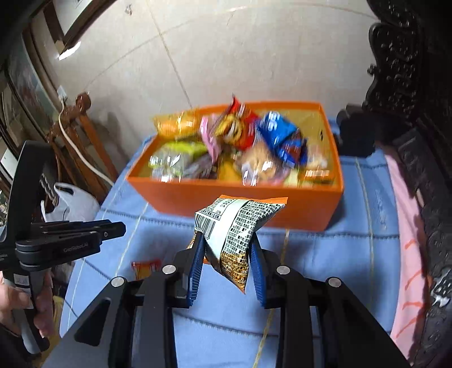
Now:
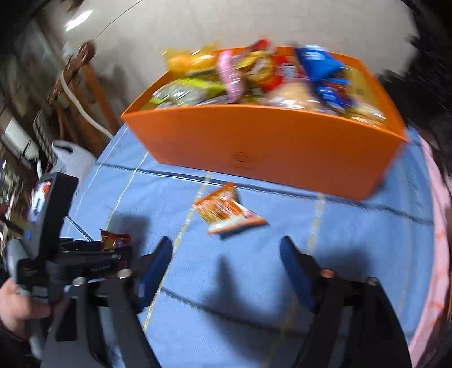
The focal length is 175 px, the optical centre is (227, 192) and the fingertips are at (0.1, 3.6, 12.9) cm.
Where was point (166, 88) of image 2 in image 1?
[159, 153]
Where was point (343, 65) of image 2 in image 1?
[298, 127]
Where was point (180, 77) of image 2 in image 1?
[170, 141]
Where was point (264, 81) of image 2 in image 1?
[237, 142]
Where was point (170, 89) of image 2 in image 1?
[162, 155]
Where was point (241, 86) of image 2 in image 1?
[218, 149]
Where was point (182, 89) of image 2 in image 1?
[172, 154]
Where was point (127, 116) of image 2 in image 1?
[130, 179]
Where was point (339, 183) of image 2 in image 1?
[301, 221]
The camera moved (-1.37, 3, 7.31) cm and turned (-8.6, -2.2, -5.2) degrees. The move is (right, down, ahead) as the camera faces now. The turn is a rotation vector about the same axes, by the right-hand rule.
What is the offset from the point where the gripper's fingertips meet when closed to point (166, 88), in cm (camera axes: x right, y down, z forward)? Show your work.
Same point in image 1: (159, 153)
Lens distortion: too large to triangulate
Depth by eye ≈ 21.1 cm
Right of the camera ≈ -8.8 cm
Down from the camera ≈ -15.2 cm
Offset = (right, down, depth) − fingertips = (-8.8, -15.2, 21.1) − (0.1, 3.6, 12.9) = (-8.9, -18.8, 8.2) cm
If I closed now, would that point be between the fingertips? no
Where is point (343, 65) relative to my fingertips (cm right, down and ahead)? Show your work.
Same point in image 1: (298, 127)
Lens distortion: too large to triangulate
Depth by eye ≈ 12.0 cm
Right of the camera ≈ 12.8 cm
Down from the camera ≈ -13.9 cm
Offset = (right, down, depth) − fingertips = (12.8, -13.9, 12.0) − (0.1, 3.6, 12.9) = (12.7, -17.5, -0.9) cm
If I closed now, would that point be between the fingertips? no
